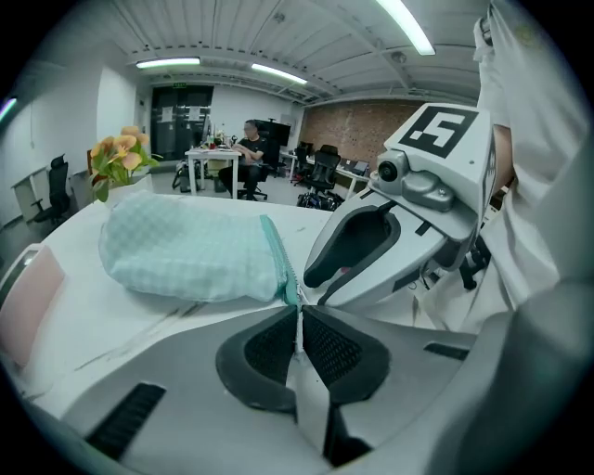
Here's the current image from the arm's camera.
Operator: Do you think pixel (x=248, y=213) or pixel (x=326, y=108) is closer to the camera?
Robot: Pixel (x=248, y=213) is closer.
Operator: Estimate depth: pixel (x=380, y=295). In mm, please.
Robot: That's 84 millimeters.
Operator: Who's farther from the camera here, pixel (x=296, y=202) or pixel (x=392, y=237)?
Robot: I think pixel (x=296, y=202).
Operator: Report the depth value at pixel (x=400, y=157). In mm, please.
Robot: Approximately 87 millimeters.
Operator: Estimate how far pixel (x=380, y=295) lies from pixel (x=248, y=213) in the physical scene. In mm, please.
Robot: approx 231 millimeters
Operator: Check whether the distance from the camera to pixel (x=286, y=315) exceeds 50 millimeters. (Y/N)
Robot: Y.
